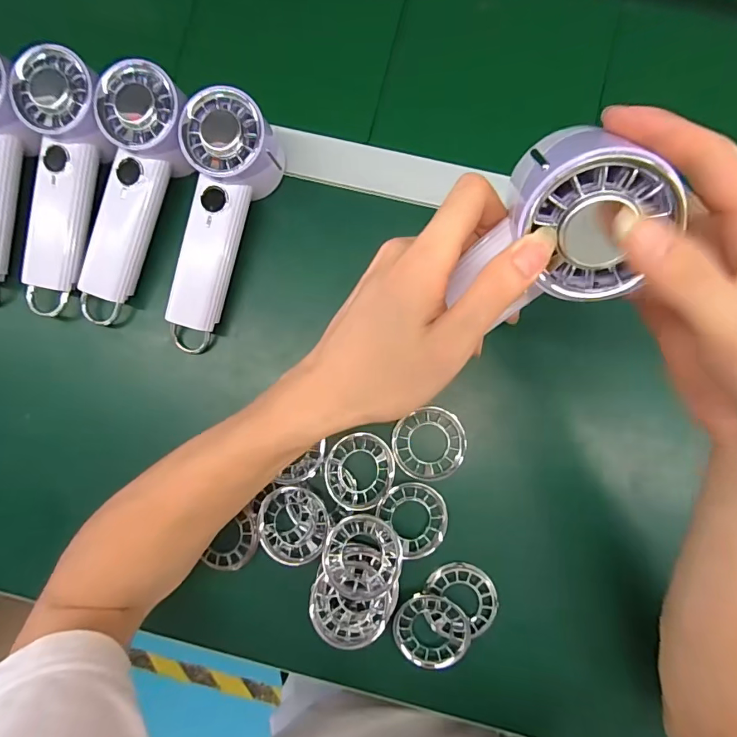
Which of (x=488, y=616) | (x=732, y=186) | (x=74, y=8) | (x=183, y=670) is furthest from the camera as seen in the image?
(x=183, y=670)

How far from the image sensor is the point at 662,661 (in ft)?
0.98

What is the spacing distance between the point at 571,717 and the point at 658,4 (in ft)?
1.92

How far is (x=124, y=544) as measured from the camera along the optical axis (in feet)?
0.87

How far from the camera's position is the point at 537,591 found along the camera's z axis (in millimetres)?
392

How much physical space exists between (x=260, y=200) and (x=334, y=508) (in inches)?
10.27

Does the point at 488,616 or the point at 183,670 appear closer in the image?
the point at 488,616

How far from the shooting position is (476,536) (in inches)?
16.85

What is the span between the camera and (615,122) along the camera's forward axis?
0.19 metres

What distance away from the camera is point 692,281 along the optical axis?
0.532 ft

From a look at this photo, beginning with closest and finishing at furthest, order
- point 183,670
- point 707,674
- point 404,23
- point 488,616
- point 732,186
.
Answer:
point 732,186
point 707,674
point 488,616
point 404,23
point 183,670

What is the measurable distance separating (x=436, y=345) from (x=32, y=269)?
356 millimetres

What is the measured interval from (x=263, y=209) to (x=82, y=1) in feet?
3.08

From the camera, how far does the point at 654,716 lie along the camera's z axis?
0.32m

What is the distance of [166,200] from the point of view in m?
0.38

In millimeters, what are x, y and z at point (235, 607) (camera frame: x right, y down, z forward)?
(-126, 227, 421)

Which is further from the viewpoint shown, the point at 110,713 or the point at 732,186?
the point at 110,713

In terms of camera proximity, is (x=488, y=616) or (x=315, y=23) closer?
(x=488, y=616)

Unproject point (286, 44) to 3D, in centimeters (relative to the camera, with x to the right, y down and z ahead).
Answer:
(-7.6, -29.8, 40.9)

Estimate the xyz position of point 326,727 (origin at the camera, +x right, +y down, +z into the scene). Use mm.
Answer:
(-27, 237, 294)

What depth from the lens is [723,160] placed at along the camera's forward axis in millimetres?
178

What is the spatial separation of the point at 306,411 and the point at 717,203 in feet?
0.66

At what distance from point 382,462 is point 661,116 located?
272 millimetres
